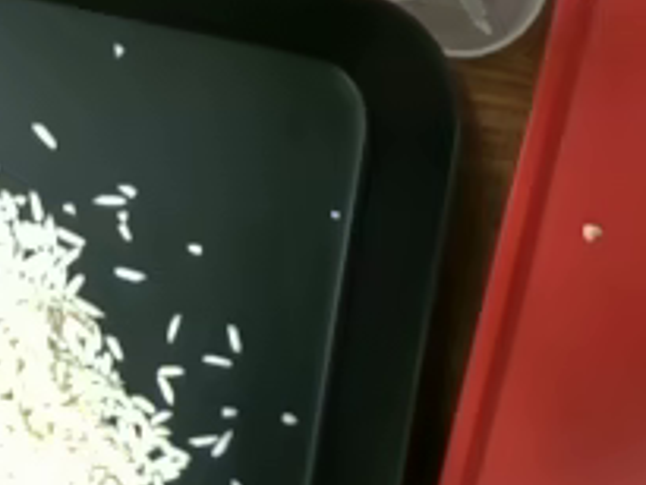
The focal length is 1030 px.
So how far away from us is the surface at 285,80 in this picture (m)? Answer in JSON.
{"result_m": 0.237}
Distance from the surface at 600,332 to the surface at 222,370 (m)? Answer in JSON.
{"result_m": 0.096}
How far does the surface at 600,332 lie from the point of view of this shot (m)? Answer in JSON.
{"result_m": 0.258}
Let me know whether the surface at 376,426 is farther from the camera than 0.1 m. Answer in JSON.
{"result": true}
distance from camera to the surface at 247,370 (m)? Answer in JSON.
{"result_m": 0.242}
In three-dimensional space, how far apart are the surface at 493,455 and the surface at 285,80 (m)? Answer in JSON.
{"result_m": 0.106}
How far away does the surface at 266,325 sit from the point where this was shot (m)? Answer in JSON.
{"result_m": 0.242}
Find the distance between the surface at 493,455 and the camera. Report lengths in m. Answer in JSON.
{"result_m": 0.256}
